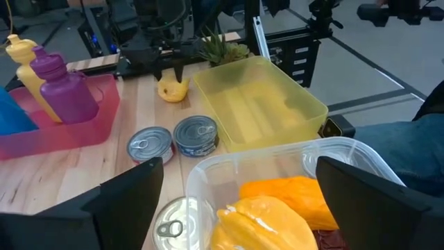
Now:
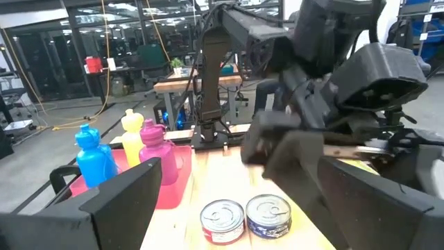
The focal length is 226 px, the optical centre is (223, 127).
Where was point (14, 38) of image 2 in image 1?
out of view
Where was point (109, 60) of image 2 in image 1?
out of view
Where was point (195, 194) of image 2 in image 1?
[124, 125]
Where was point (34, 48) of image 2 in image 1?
out of view
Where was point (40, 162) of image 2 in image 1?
out of view
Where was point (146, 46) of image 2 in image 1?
out of view
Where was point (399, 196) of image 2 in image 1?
on the gripper
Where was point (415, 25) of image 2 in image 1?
out of view
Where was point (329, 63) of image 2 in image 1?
out of view
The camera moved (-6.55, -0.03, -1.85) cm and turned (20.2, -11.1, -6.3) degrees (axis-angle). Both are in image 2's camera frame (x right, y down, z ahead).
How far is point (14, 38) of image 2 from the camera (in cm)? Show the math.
Match in image 1: out of view, so can't triangulate
Estimated depth ~ 415.8 cm
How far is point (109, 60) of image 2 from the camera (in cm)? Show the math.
Match in image 1: out of view, so can't triangulate
Estimated depth ~ 377.9 cm
